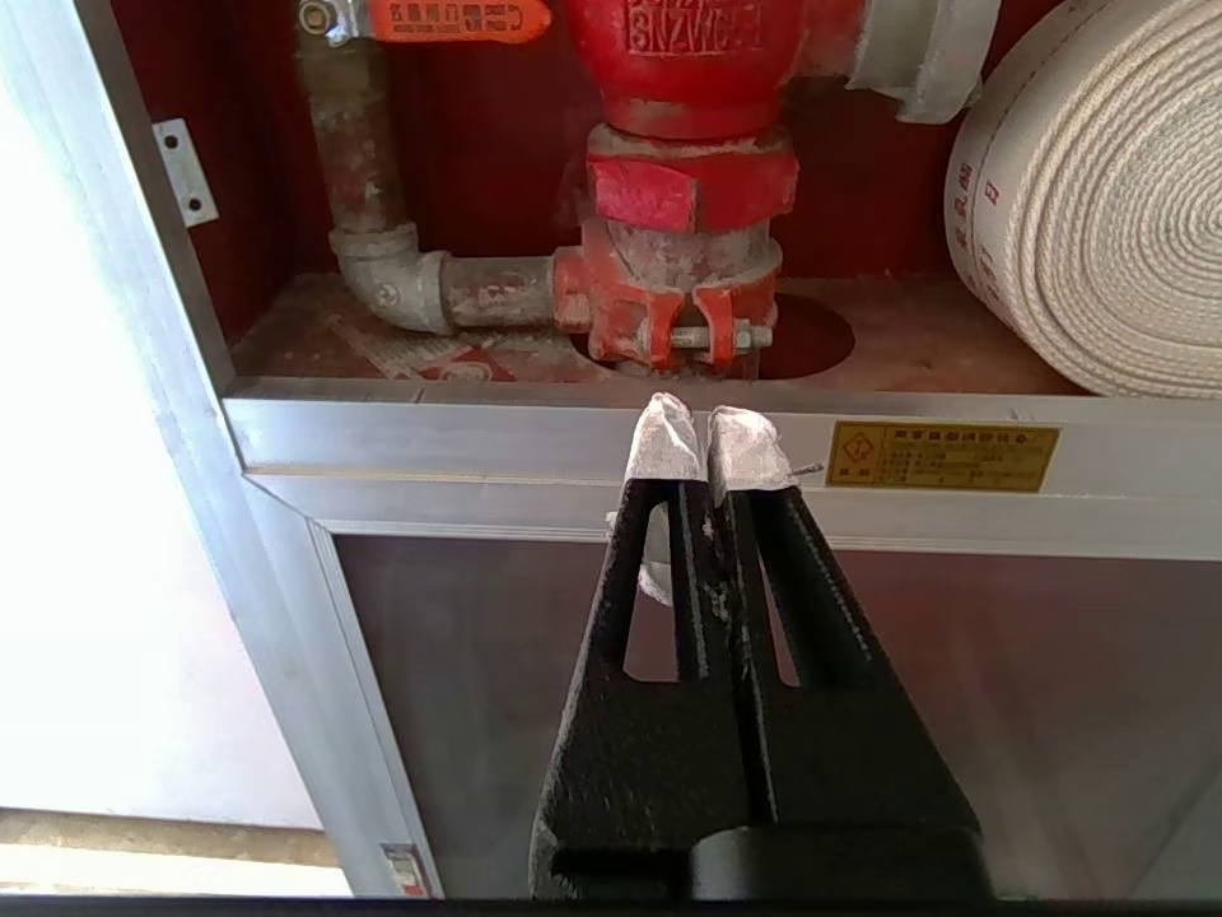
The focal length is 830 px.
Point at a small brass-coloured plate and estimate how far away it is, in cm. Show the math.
Pixel: (892, 456)
Edges: (831, 454), (1051, 460)
Size in pixels = sqrt((1051 - 831)^2 + (460 - 454)^2) = 220 px
Physical size ≈ 9.3 cm
Depth = focal length * physical size / size in pixels = 830 * 9.3 / 220 = 35.1 cm
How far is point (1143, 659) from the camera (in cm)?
41.7
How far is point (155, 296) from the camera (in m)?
0.332
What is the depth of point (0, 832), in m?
1.054
